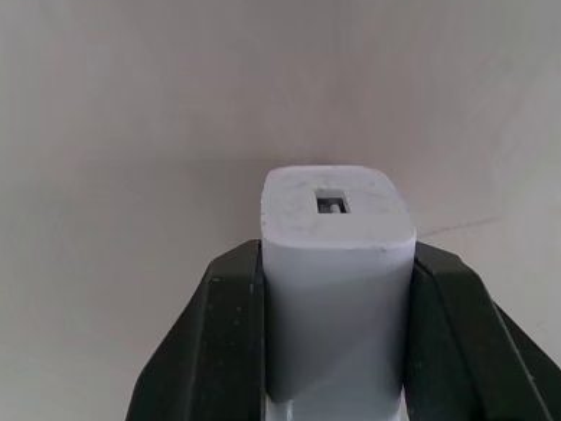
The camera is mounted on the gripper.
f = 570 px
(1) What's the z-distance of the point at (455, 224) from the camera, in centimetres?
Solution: Somewhere near 11 cm.
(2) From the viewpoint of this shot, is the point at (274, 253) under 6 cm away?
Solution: no
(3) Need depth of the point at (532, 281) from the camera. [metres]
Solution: Estimated at 0.12 m.
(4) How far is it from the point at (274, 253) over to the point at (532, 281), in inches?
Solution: That's roughly 3 in.
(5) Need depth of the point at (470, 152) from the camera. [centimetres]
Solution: 11 cm.
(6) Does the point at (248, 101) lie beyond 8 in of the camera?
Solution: no
